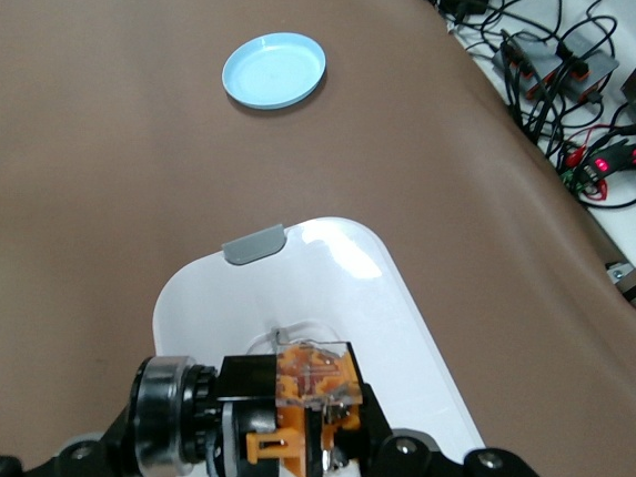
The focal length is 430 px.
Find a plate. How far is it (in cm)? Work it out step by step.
Pixel: (276, 69)
Endpoints: (223, 71), (323, 71)
Apparent span = 323 - 223 = 100 px
True span: about 18.5 cm
Depth = focal length * true span / apparent span = 430 * 18.5 / 100 = 79.5 cm
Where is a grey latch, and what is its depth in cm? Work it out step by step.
Pixel: (262, 244)
Endpoints: (226, 257), (284, 236)
Apparent span = sqrt((284 - 226)^2 + (257 - 236)^2) = 62 px
True span: about 6.2 cm
Depth = focal length * true span / apparent span = 430 * 6.2 / 62 = 43.0 cm
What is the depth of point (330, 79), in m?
0.752
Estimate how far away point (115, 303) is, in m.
0.606
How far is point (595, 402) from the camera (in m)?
0.457
